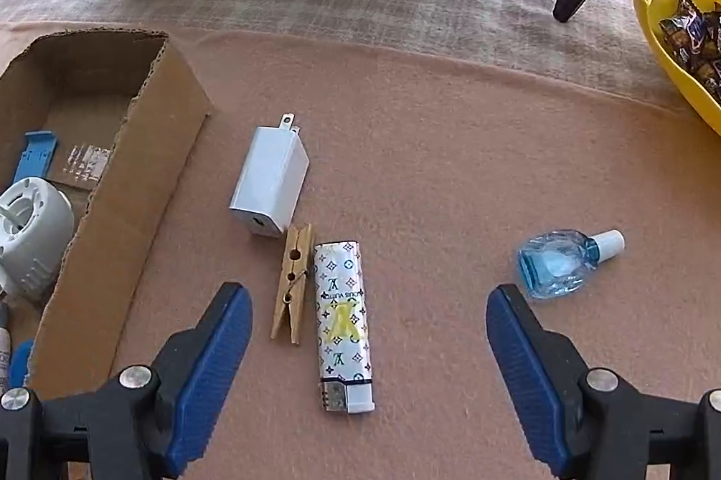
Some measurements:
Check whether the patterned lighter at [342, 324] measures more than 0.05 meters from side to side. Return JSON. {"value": false}
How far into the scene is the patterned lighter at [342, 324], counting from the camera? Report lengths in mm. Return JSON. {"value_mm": 193}
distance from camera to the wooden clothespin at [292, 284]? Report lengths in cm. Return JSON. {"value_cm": 20.3}
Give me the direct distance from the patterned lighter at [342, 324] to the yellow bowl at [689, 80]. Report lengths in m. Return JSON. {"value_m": 0.219}
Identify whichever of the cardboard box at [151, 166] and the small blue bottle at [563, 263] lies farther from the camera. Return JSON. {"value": "cardboard box"}
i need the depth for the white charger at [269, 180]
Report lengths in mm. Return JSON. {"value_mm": 207}
